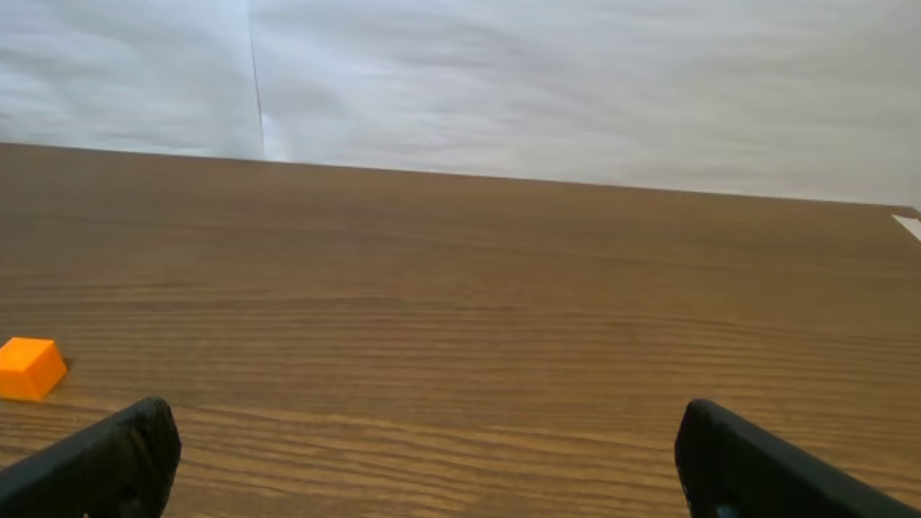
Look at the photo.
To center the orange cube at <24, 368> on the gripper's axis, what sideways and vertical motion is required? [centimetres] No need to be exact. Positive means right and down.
(-24, 12)
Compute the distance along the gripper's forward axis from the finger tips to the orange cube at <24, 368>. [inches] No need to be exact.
6
